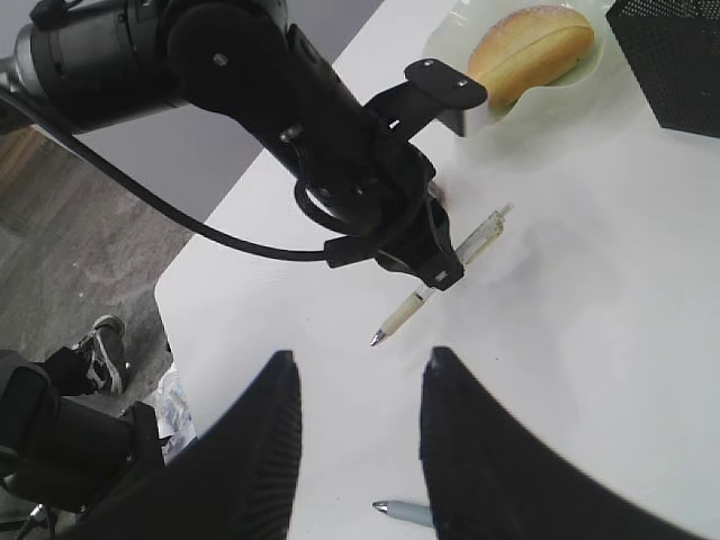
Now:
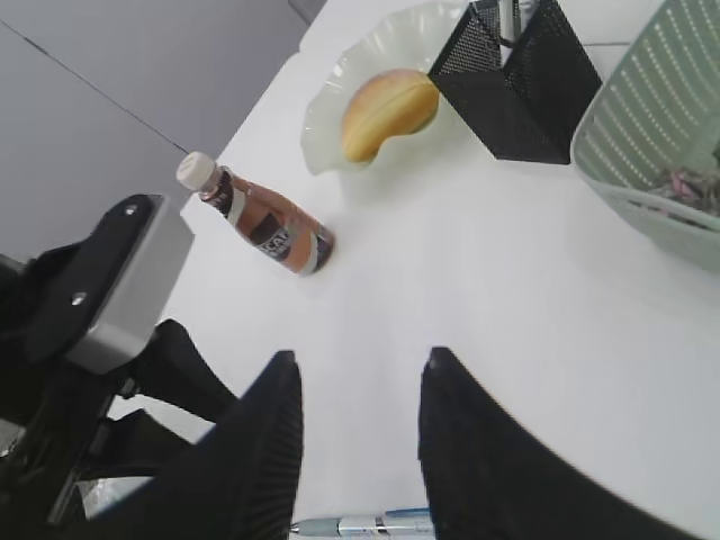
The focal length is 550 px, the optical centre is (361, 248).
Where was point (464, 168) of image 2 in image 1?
[615, 132]
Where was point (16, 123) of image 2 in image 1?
hidden
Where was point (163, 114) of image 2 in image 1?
hidden
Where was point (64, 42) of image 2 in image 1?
out of view
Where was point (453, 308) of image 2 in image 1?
[589, 299]
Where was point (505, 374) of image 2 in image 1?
[653, 388]
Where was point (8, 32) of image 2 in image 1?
out of view
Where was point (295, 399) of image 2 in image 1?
on the gripper
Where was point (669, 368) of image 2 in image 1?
out of view
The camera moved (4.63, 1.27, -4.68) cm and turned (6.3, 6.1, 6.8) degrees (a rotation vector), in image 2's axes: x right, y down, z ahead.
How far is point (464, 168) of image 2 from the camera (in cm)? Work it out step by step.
Match in image 1: (615, 132)
Lens distortion: small
Corrected for the turn = (615, 132) rotated by (-6.3, -6.1, -6.8) degrees = (532, 173)
Disparity in x = 532 − 464 = 68 px
Pixels from centre = 532 − 361 = 171 px
Depth = (focal length × move right − pixels from centre × move ahead) ÷ disparity = (550 × 4.63 − 171 × (-4.68)) ÷ 68 = (2546.5 − (-800.28)) ÷ 68 = 3346.78 ÷ 68 = 49.2 cm
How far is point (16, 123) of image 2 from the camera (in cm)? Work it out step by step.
Match in image 1: hidden, so can't triangulate
Depth by eye ≈ 112.1 cm
